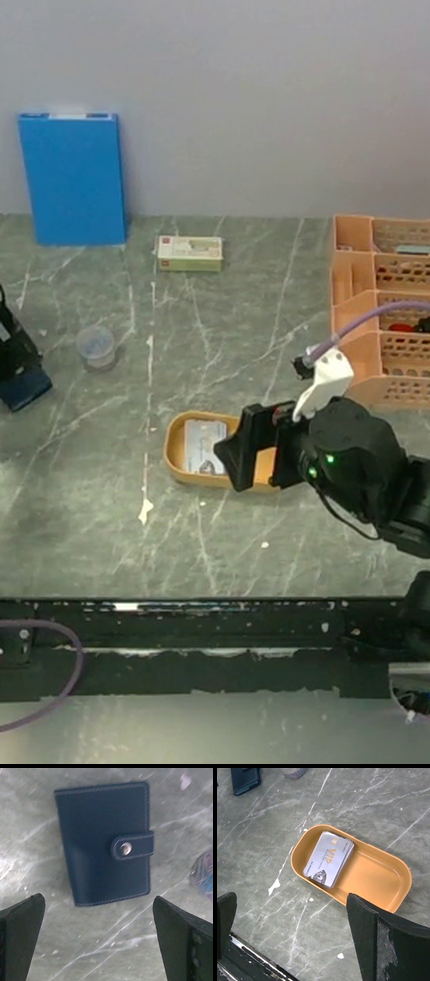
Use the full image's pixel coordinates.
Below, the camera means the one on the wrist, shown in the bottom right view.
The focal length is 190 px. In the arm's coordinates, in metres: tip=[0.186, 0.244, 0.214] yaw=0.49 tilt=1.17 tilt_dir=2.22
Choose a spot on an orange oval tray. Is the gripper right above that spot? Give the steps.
Orange oval tray: at (381, 874)
Spot straight below the gripper: (337, 914)
Gap right in the picture: about 0.078 m
Gap up in the picture: about 0.061 m
Picture right, in the arm's axes = (cos(yaw), sin(yaw)) = (cos(0.49), sin(0.49)) = (0.882, 0.471)
Picture up, in the arm's axes = (-sin(yaw), cos(yaw)) = (-0.471, 0.882)
Move = gap right * picture right + gap up * picture up = 0.078 * (0.882, 0.471) + 0.061 * (-0.471, 0.882) = (0.040, 0.091) m
Goal = tip + move = (0.186, 0.244) + (0.040, 0.091) = (0.226, 0.335) m
Distance to move = sqrt(0.040^2 + 0.091^2) = 0.099 m
Lined up (within 0.02 m)? 0.099 >= 0.02, so no
